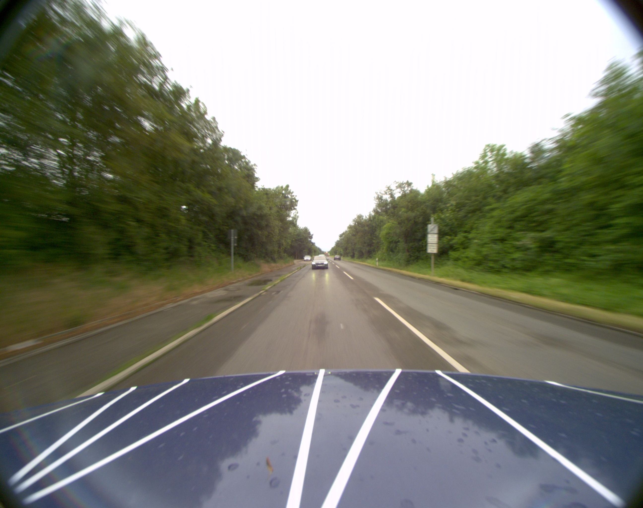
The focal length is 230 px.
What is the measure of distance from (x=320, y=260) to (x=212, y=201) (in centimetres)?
1469

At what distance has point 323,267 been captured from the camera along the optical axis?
23999mm

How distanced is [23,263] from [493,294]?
14085mm

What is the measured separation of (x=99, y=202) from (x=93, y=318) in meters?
3.59

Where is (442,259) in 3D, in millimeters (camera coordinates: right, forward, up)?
(10620, 20042, -266)

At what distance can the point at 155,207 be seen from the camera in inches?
359

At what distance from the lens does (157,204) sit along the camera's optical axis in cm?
911

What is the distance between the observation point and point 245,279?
46.6 feet

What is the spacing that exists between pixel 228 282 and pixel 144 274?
4.06 m

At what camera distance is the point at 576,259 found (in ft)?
30.8

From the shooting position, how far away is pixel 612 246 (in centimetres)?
846

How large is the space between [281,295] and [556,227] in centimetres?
1311

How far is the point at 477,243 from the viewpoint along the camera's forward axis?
48.5 ft

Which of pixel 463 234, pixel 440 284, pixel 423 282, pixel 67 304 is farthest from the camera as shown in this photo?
pixel 463 234

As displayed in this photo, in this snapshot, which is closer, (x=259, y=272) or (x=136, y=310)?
(x=136, y=310)

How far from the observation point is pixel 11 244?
4919mm

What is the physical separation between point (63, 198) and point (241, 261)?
41.2 feet

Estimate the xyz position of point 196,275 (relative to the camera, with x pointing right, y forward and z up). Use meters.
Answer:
(-6.22, 11.08, -0.92)

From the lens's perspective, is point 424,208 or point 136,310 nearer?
point 136,310

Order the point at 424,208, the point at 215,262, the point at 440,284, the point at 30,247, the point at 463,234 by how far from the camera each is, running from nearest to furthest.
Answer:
the point at 30,247
the point at 440,284
the point at 215,262
the point at 463,234
the point at 424,208

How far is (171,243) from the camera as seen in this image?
413 inches

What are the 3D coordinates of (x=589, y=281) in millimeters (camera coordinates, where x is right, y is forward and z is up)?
(10056, 8521, -953)
